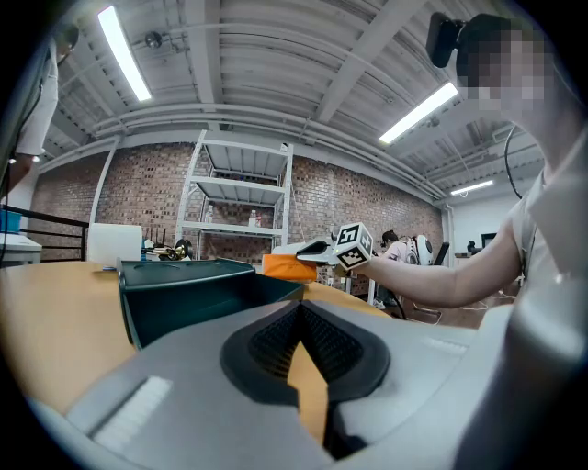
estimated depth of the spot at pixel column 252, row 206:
180.4 centimetres
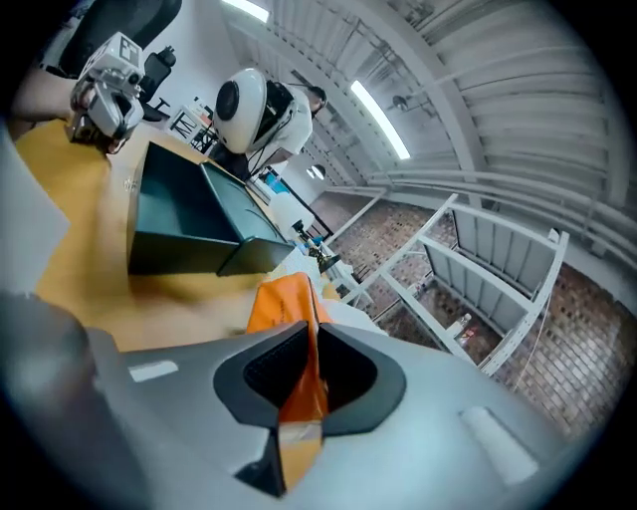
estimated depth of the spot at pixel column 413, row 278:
164.1 centimetres
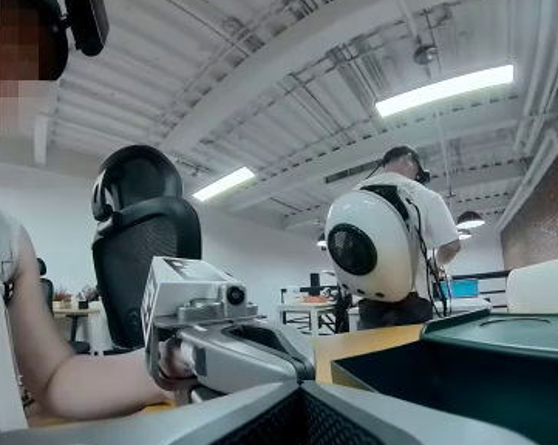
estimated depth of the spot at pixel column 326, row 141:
362.6 centimetres
